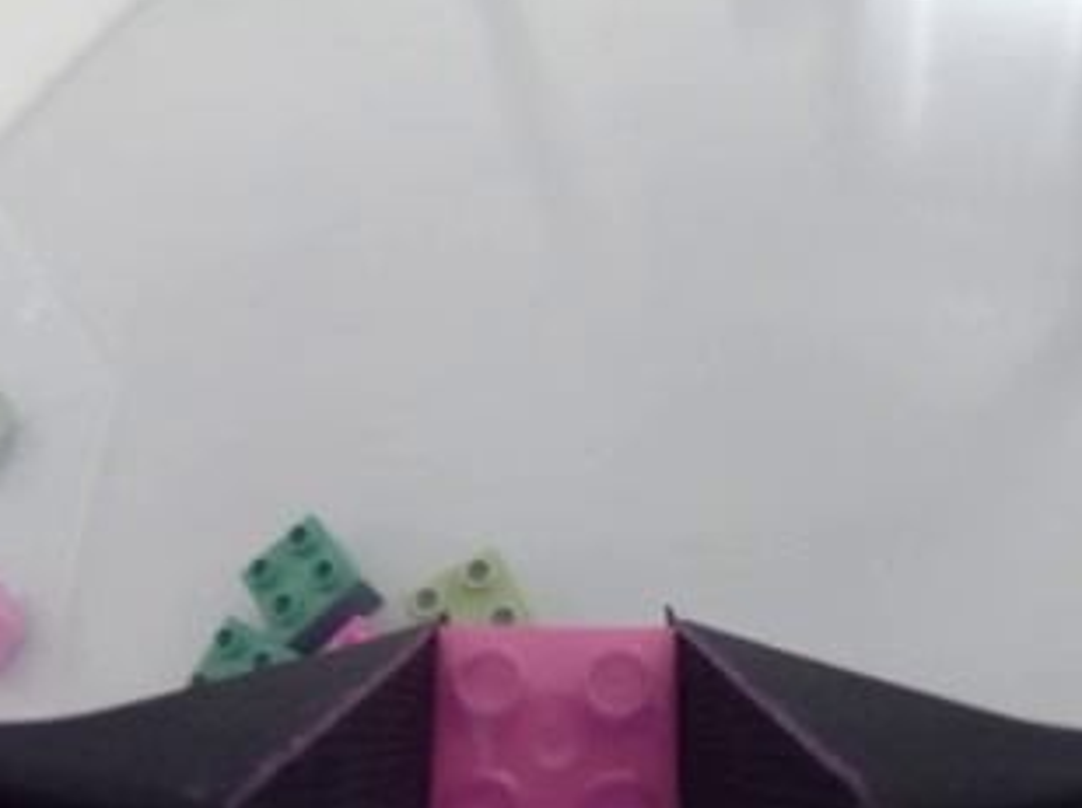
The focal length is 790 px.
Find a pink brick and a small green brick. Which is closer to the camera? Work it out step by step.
Pink brick: at (558, 697), depth ≈ 9.3 cm
Small green brick: at (470, 596), depth ≈ 21.2 cm
Comparison: 9.3 < 21.2
Closer to the camera: pink brick
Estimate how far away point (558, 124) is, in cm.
35.5
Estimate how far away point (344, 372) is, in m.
0.29
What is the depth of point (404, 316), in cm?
30.4
